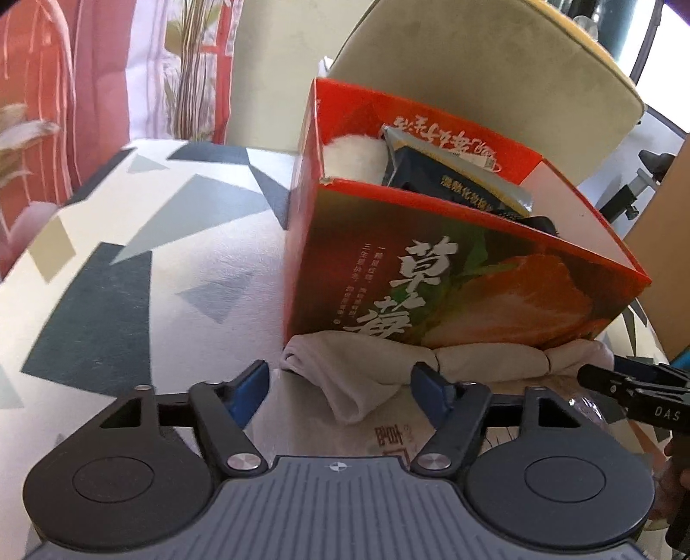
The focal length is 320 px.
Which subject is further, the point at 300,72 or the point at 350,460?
the point at 300,72

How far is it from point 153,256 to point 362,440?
0.709ft

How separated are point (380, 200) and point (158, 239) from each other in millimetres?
215

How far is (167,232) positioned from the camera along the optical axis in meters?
0.260

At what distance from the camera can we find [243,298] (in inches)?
9.27

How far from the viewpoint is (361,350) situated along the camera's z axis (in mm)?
189

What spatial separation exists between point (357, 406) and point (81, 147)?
1.330 ft

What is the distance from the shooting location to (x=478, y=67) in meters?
0.273

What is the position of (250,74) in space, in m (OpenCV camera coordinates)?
(-0.416, -1.012, 1.218)

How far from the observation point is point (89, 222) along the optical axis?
243 mm

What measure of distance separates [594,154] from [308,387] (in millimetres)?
526

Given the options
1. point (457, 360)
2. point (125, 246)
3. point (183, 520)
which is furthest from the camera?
point (125, 246)

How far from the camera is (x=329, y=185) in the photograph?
12.5 cm

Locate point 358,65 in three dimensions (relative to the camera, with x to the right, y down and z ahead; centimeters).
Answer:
(2.3, -27.7, 32.5)

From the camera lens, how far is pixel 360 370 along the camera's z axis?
0.184 metres

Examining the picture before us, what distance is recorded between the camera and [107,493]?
41mm

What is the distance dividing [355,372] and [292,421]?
48mm

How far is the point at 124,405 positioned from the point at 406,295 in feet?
0.482

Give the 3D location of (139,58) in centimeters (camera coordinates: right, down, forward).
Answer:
(-27.4, -31.9, 29.0)

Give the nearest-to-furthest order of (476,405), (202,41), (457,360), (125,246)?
1. (476,405)
2. (457,360)
3. (125,246)
4. (202,41)

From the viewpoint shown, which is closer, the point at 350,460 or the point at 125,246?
the point at 350,460

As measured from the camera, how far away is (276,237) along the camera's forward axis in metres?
0.290

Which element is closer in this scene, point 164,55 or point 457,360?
point 457,360
